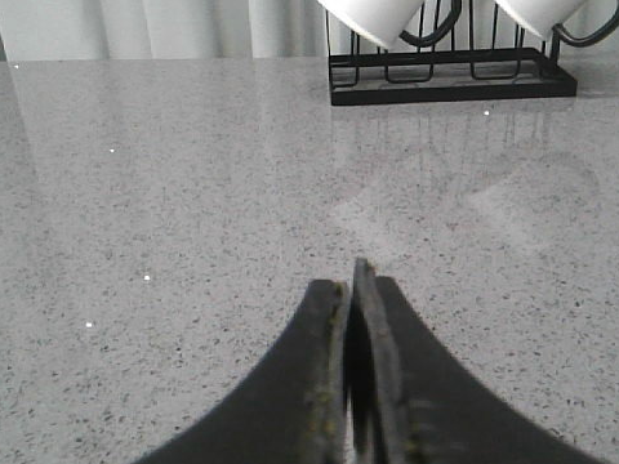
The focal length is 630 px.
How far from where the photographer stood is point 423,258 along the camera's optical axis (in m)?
0.342

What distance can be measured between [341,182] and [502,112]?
0.192m

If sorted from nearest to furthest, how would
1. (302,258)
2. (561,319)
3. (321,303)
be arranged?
1. (321,303)
2. (561,319)
3. (302,258)

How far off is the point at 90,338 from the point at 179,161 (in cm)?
19.9

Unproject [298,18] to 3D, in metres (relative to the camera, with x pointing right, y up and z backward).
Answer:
(-0.013, 0.248, -0.721)

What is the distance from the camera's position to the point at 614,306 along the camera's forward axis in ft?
0.975

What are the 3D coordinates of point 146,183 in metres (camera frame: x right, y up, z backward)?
(-0.113, 0.034, -0.447)

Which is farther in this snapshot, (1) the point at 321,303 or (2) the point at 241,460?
(1) the point at 321,303

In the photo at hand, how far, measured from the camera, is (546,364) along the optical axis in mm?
268

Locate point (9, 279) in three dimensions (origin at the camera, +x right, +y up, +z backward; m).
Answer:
(-0.158, -0.024, -0.351)

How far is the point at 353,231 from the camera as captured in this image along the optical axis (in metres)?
0.372

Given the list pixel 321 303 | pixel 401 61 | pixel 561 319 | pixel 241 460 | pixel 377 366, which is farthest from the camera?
pixel 401 61

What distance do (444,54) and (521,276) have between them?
15.84 inches

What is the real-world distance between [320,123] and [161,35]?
0.300 meters

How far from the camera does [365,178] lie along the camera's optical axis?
43.3 cm

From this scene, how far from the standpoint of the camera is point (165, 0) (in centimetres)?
71.0

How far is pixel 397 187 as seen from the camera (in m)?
0.418

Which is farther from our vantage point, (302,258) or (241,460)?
(302,258)

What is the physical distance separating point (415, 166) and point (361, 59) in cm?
26.6

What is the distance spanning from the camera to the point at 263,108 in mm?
575

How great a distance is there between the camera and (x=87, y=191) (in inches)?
17.32

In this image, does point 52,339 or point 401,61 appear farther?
point 401,61

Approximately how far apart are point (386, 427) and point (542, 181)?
375mm
